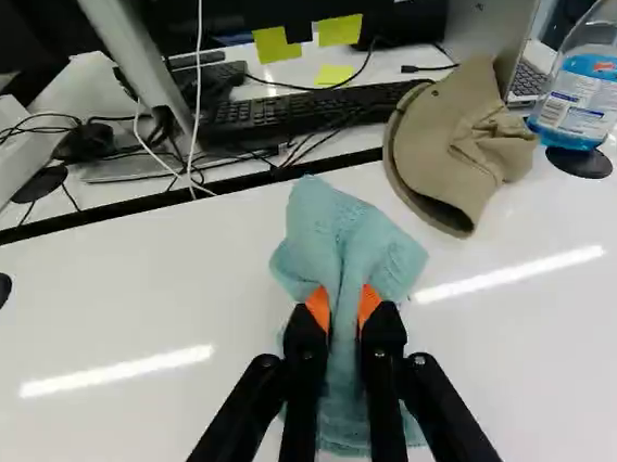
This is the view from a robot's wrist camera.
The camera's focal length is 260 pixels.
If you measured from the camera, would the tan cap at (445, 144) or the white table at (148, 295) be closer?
Closer: the white table
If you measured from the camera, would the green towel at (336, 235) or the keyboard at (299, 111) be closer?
Closer: the green towel
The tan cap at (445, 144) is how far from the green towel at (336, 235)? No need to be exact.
The distance is about 30 cm.
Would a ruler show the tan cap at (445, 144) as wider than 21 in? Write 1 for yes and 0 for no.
0
